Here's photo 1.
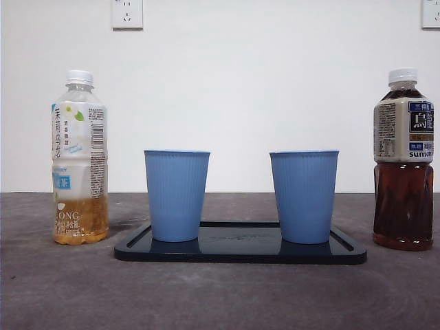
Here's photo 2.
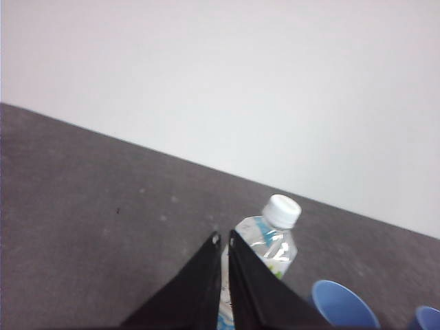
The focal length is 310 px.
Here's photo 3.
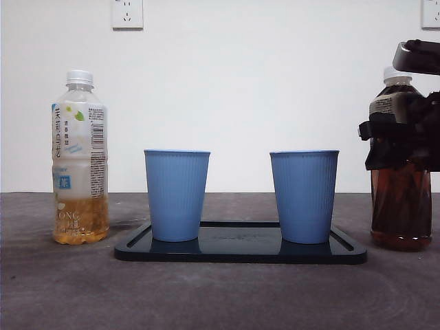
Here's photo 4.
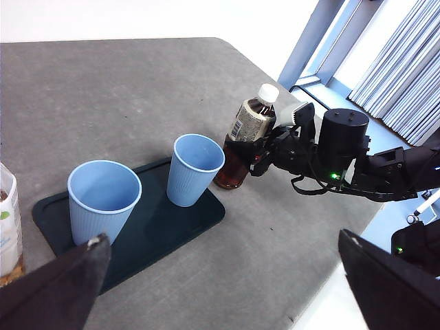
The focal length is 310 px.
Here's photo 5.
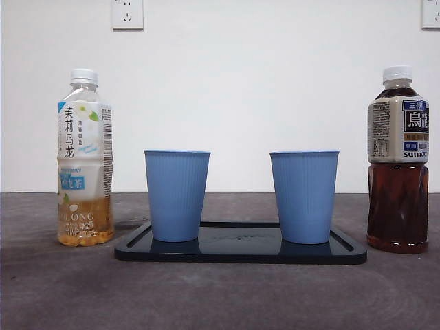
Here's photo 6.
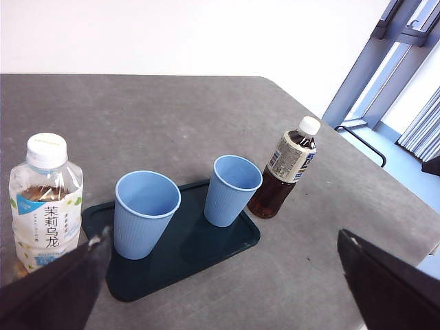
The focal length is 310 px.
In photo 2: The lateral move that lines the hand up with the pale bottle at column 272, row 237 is 4.2 centimeters right.
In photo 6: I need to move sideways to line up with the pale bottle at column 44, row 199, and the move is 16.0 centimeters left.
